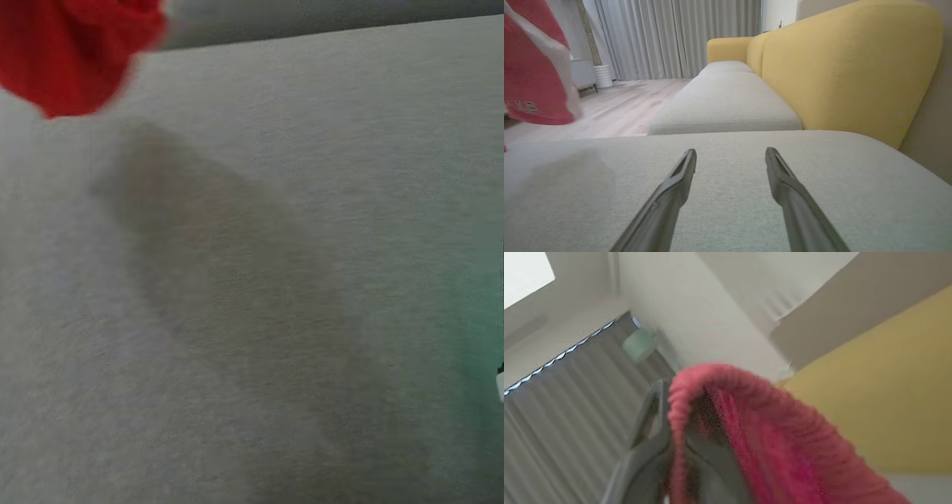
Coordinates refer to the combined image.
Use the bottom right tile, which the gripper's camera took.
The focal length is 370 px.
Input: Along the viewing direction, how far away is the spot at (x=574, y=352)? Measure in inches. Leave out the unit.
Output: 139.1
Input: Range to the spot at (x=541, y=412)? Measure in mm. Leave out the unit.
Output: 3309
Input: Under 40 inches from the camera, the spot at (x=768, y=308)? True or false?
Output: false
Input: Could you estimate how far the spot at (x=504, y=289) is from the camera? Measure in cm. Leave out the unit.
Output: 259.9
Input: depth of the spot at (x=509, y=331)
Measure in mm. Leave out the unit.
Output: 2984
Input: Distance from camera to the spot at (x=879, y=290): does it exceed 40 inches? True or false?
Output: true
